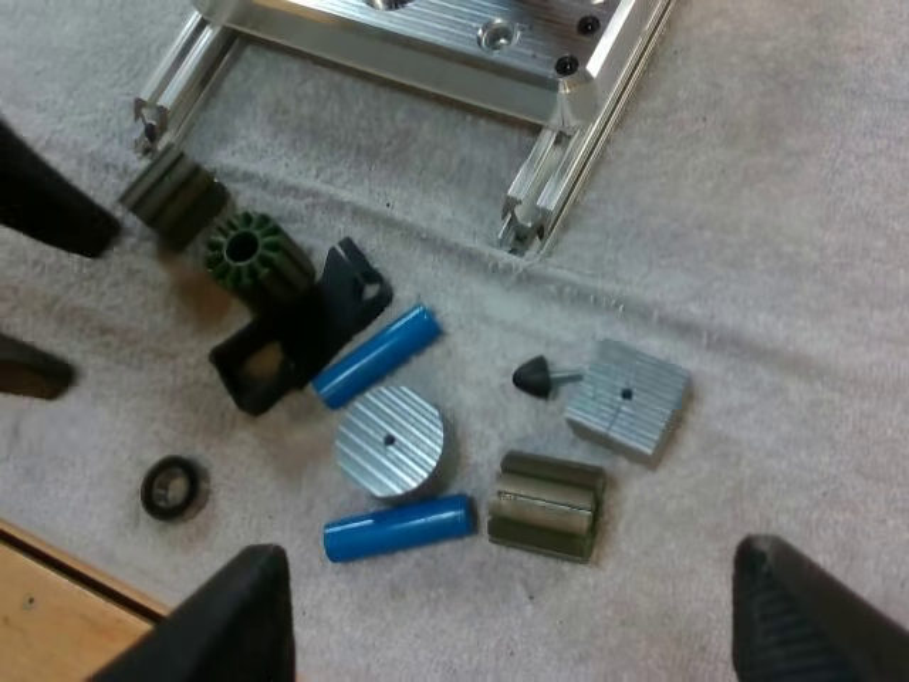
the blue cylinder at pixel (351, 539) span ... 2.6 inches
required jaw opening for the small grey block at pixel (629, 398) ... 1.7 inches
width of the blue cylinder at pixel (351, 539) ... 0.7 inches
the blue cylinder at pixel (351, 539) observed depth ... 14.5 inches
